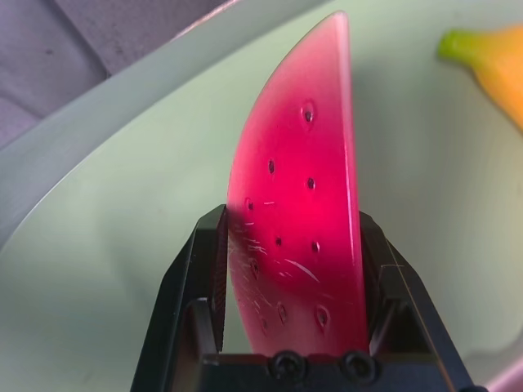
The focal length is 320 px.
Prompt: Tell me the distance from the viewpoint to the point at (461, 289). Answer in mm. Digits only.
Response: 147

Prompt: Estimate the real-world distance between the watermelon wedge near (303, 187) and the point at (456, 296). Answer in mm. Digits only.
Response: 108

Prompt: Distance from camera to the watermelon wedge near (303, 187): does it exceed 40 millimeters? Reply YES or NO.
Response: YES.

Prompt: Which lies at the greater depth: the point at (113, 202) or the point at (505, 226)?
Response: point at (505, 226)

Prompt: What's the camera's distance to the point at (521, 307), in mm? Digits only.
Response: 151

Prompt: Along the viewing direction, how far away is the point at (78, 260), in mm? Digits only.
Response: 128

